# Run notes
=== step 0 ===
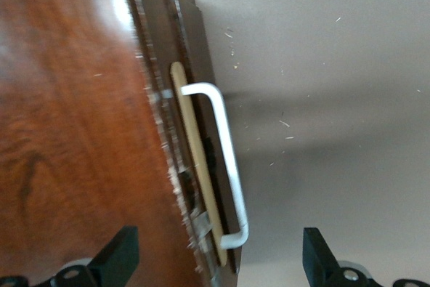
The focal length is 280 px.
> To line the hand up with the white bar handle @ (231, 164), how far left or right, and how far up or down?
Right 0.8 centimetres, up 2.8 centimetres
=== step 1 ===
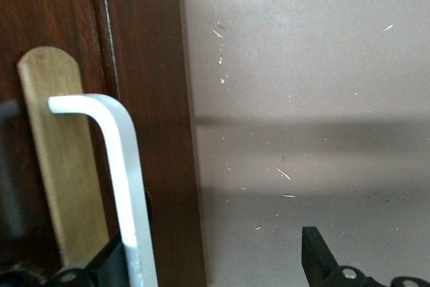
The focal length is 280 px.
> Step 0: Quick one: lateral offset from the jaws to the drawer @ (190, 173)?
Left 2.5 centimetres
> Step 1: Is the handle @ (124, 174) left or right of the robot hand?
Left
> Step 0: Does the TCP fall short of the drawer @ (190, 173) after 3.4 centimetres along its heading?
Yes
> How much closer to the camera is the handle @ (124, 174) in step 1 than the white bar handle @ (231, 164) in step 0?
13.1 centimetres
